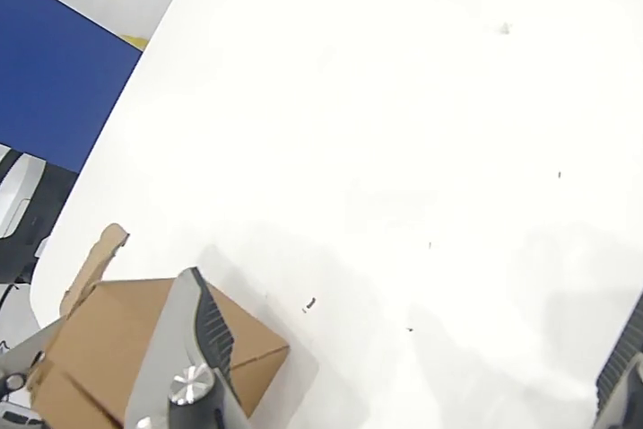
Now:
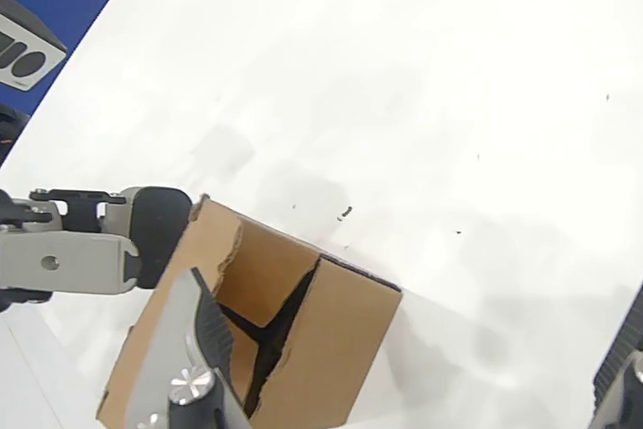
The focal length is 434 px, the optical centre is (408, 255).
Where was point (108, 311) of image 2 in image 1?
hidden
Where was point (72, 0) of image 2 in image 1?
[118, 67]
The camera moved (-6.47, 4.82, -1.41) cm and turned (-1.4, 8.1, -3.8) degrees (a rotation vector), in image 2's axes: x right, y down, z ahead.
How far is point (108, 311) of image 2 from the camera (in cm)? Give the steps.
In image 1: hidden, so can't triangulate
Estimated depth ~ 32.6 cm
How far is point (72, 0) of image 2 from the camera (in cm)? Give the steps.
In image 1: (118, 67)
Lens distortion: too large to triangulate
Estimated depth ~ 109.0 cm
